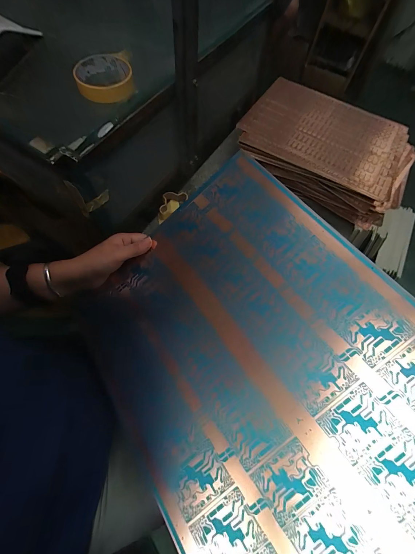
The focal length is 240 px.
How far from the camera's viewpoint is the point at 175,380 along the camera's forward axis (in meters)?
0.319

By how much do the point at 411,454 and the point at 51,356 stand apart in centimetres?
45.7

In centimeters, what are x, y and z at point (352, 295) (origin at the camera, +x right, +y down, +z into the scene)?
(17.4, 2.2, 29.3)

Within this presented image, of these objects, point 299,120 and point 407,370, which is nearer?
point 407,370

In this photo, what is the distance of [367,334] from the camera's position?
27.8 cm

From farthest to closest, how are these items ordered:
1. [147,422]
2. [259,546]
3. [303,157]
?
[303,157] → [147,422] → [259,546]

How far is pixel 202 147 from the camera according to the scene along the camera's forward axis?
55.8 centimetres

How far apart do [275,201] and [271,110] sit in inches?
15.53

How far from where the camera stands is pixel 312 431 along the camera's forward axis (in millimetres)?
270

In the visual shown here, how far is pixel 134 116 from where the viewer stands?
378 millimetres

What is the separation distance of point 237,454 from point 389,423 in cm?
16.4

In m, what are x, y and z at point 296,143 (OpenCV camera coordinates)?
(0.198, -0.297, 0.545)

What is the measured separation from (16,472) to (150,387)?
218 mm

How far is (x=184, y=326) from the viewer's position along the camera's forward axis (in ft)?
1.108

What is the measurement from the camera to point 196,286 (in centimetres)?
34.9

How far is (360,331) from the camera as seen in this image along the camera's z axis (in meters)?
0.281

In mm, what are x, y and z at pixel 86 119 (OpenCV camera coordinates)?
(-230, -300, 465)

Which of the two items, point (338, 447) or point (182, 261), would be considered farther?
point (182, 261)

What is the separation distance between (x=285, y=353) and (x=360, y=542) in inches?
7.01

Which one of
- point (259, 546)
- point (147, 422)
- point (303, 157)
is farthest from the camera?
point (303, 157)

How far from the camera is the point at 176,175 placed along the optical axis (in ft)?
1.787

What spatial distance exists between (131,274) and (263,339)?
0.220m

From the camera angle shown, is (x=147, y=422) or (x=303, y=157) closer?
(x=147, y=422)
